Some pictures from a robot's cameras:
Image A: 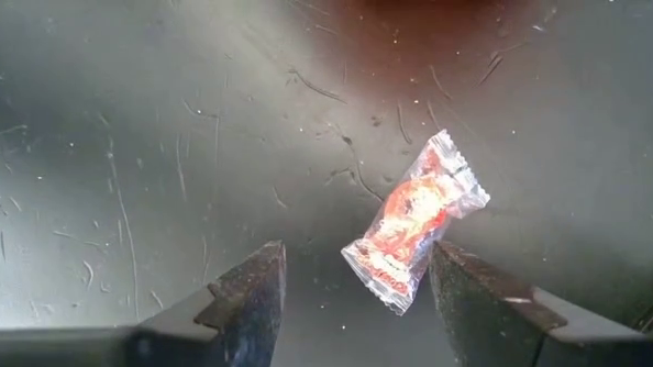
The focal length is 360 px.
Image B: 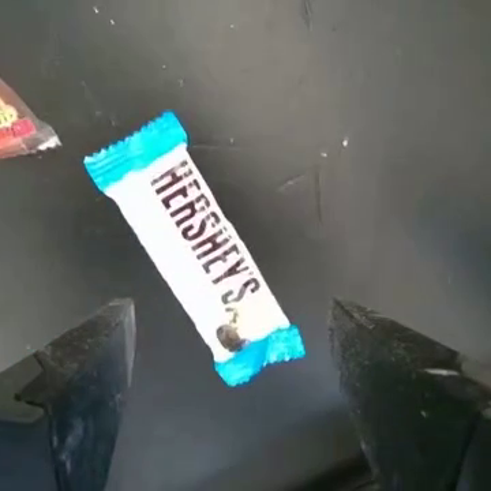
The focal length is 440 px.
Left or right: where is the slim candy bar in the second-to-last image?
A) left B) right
B
